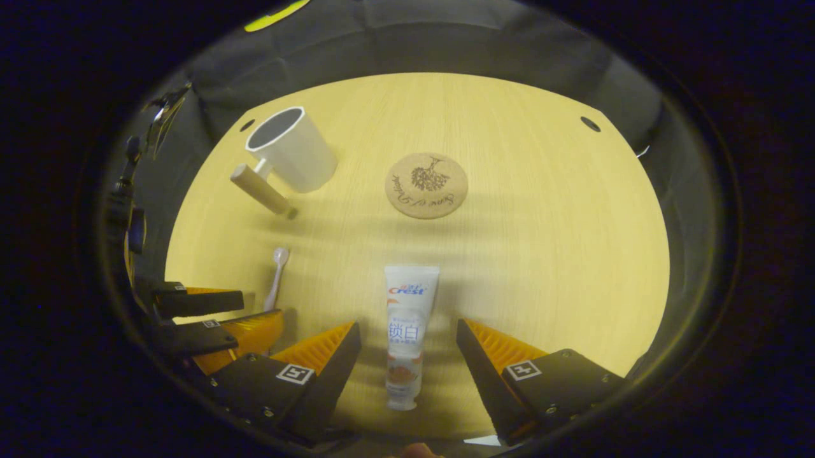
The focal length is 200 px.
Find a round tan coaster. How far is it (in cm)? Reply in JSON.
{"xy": [425, 183], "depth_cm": 21.3}
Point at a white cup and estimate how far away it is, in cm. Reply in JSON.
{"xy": [287, 147], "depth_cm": 14.9}
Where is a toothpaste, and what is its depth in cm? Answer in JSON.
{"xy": [411, 278], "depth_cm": 17.3}
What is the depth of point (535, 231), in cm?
18.4
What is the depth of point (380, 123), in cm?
26.9
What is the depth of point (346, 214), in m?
0.216
